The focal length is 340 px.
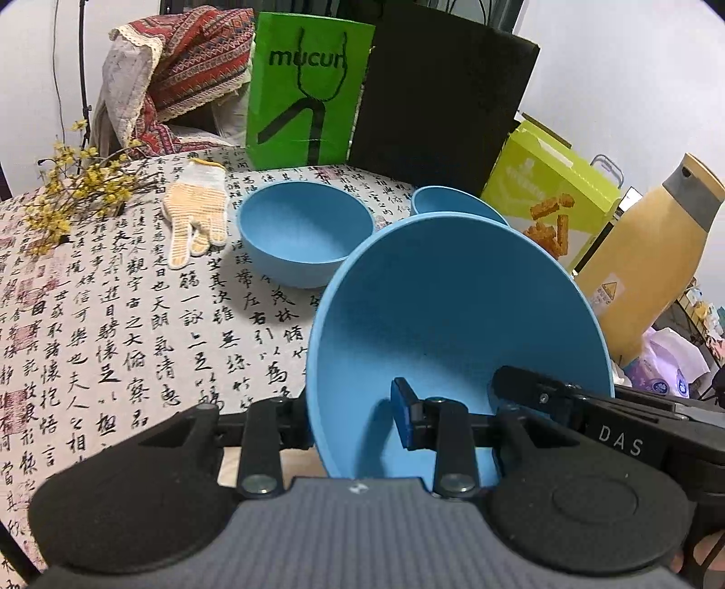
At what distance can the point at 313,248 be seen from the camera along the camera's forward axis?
0.429m

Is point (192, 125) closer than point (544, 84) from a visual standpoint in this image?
Yes

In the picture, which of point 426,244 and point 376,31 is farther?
point 376,31

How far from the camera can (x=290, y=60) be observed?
414mm

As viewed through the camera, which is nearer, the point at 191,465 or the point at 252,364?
the point at 191,465

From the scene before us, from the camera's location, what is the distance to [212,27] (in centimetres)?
69.1

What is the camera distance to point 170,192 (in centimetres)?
43.1

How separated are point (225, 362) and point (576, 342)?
0.291 m

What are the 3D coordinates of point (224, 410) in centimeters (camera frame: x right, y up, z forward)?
(-12.1, -9.7, 27.6)

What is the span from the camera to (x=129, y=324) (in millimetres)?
304

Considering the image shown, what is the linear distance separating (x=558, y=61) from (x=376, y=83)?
8.152 ft

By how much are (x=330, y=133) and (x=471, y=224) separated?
1.614 feet

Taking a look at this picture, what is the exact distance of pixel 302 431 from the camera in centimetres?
9.9

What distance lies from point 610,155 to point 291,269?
103.19 inches

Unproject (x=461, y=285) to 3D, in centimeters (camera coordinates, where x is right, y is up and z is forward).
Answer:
(5.5, 0.9, 17.9)

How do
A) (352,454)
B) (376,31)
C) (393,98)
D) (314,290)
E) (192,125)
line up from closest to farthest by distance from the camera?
(352,454), (314,290), (376,31), (393,98), (192,125)

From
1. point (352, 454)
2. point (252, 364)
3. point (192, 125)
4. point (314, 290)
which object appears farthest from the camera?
point (192, 125)

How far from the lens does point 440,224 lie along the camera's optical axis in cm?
15.2

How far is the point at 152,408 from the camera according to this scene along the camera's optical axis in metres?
0.256

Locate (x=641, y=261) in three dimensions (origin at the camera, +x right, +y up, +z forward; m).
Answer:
(0.358, 0.051, 0.319)

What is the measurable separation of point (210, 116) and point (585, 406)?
1299mm

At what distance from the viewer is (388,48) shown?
443 millimetres

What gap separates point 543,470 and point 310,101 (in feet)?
1.894
